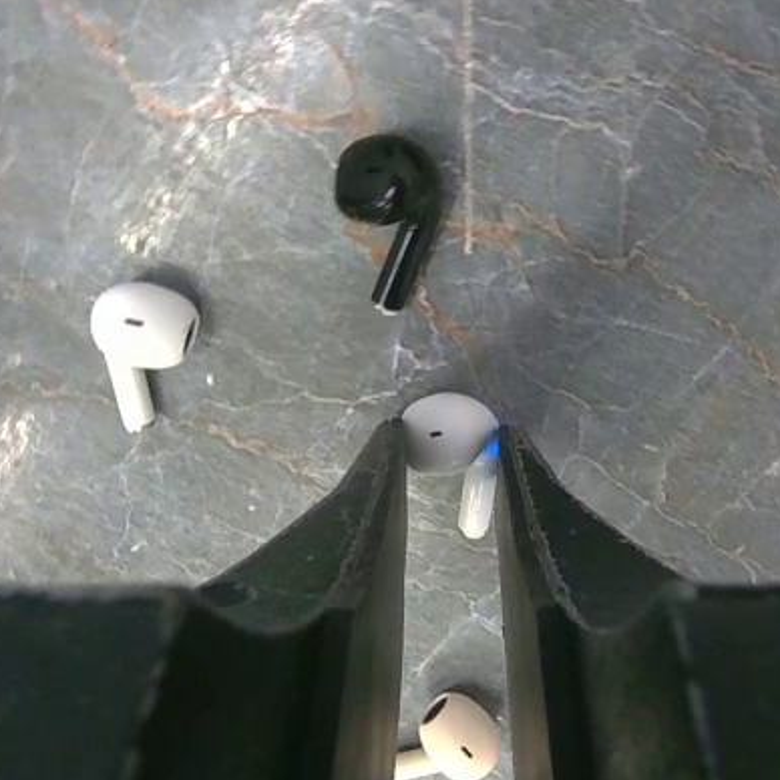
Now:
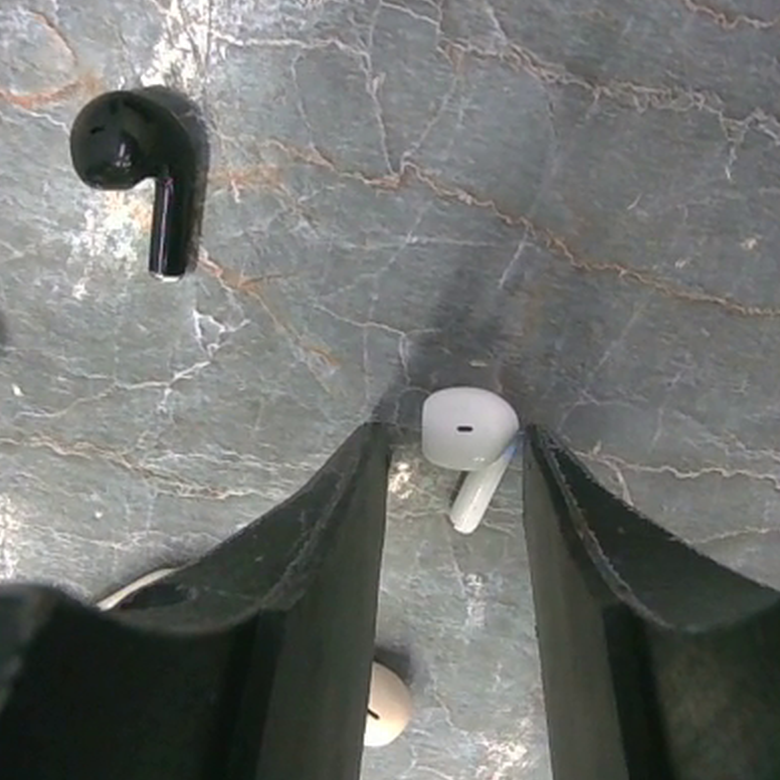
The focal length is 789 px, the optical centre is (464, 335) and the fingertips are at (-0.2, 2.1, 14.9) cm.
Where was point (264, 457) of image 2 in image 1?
[423, 490]
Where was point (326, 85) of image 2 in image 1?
[583, 164]
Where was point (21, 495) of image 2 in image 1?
[185, 474]
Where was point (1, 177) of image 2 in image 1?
[252, 185]
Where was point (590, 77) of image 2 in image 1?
out of view
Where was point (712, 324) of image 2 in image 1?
out of view
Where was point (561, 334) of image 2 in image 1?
[737, 438]
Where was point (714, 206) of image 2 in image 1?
out of view
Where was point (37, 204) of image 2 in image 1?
[279, 215]
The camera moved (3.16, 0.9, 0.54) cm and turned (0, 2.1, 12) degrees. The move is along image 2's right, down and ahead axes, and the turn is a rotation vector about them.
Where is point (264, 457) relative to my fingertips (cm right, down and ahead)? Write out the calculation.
In image 1: (423, 490)
Lens distortion: small
Corrected for the turn = (423, 490) rotated by (0, -2.1, -12) degrees = (427, 498)
Shift in x = 427 − 264 = 163 px
Pixels from centre = 427 − 464 = -37 px
Depth = (focal length × move right − pixels from centre × move ahead) / shift = (789 × 3.16 − (-37) × 0.54) / 163 = (2493.24 − (-19.98)) / 163 = 2513.22 / 163 = 15.4 cm
Right of the camera = (x − centre x) × depth / focal length = (264 − 464) × 15.4 / 789 = -3.9 cm
Down from the camera = (y − centre y) × depth / focal length = (457 − 335) × 15.4 / 789 = 2.4 cm
From the fingertips = (right, down, depth) − fingertips = (-3.9, 2.4, 15.4) − (-0.2, 2.1, 14.9) = (-3.7, 0.3, 0.5) cm
Between the fingers? maybe
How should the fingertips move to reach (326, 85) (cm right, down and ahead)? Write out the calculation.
In image 1: (583, 164)
Lens distortion: small
Corrected for the turn = (583, 164) rotated by (0, -2.1, -12) degrees = (516, 147)
Shift in x = 516 − 326 = 190 px
Pixels from centre = 516 − 464 = 52 px
Depth = (focal length × move right − pixels from centre × move ahead) / shift = (789 × 3.16 − 52 × 0.54) / 190 = (2493.24 − 28.08) / 190 = 2465.16 / 190 = 13.0 cm
Right of the camera = (x − centre x) × depth / focal length = (326 − 464) × 13.0 / 789 = -2.3 cm
Down from the camera = (y − centre y) × depth / focal length = (85 − 335) × 13.0 / 789 = -4.1 cm
From the fingertips = (right, down, depth) − fingertips = (-2.3, -4.1, 13.0) − (-0.2, 2.1, 14.9) = (-2.1, -6.2, -1.9) cm
Between the fingers? no
